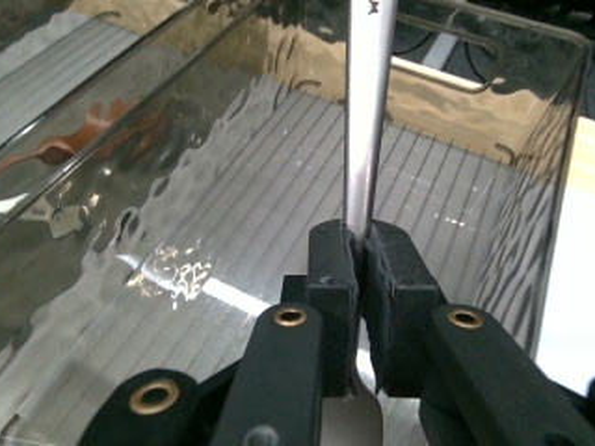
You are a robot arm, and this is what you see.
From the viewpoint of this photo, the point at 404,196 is 22.3 centimetres away.
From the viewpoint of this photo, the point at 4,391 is 15.3 centimetres away.
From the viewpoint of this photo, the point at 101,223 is 16.3 centimetres away.
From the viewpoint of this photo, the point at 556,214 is 12.7 centimetres away.
